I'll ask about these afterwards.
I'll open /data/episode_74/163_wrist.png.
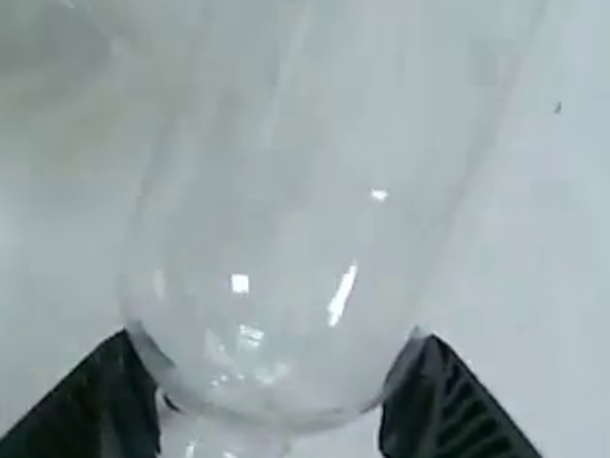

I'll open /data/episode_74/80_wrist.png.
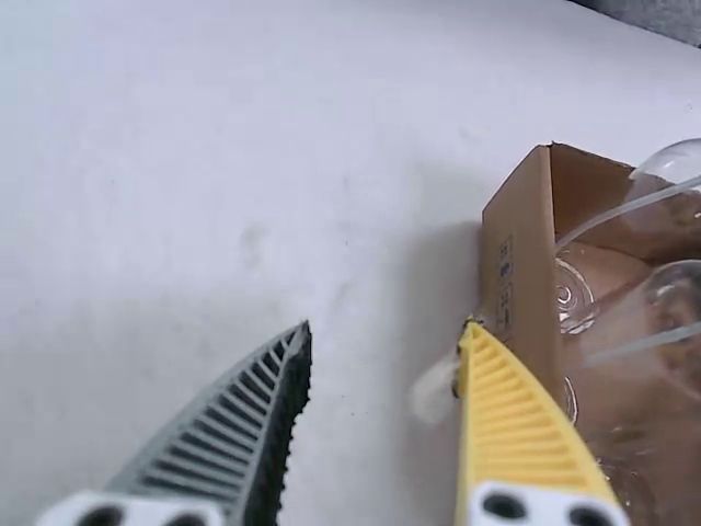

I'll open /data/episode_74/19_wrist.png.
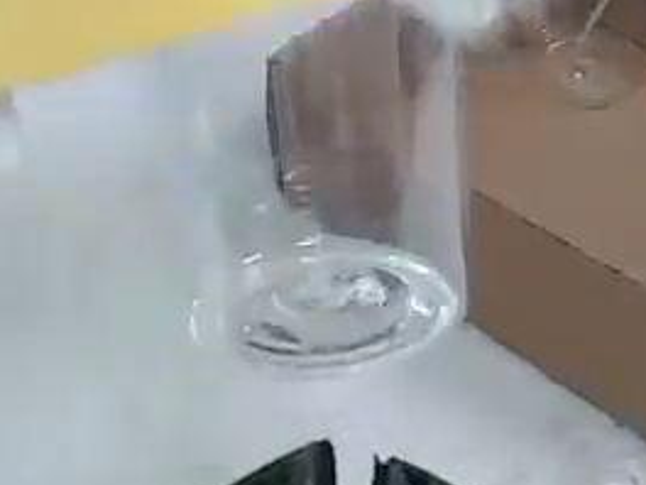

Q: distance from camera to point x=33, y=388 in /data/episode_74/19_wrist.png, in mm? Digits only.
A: 307
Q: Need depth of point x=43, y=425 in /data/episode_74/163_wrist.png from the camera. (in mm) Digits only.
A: 110
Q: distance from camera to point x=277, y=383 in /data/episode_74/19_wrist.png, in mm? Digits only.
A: 304
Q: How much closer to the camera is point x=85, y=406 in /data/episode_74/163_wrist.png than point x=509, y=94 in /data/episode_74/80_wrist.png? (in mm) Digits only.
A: 183
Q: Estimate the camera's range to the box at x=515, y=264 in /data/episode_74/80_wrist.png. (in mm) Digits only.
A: 198
